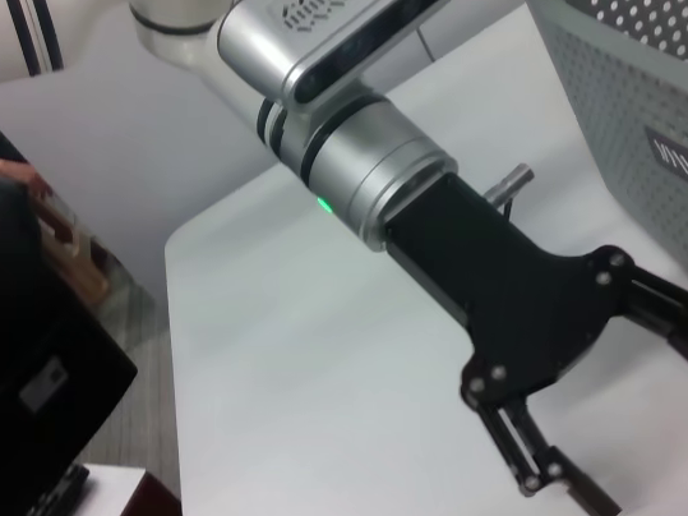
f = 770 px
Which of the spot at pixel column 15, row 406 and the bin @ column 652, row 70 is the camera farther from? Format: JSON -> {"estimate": "spot at pixel column 15, row 406"}
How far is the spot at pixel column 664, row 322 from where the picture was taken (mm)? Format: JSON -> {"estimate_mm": 331}
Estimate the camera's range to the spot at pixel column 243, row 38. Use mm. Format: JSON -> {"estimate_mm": 323}
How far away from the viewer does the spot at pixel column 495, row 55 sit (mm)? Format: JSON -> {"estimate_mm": 707}
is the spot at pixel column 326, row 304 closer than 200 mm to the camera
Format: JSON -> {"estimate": false}
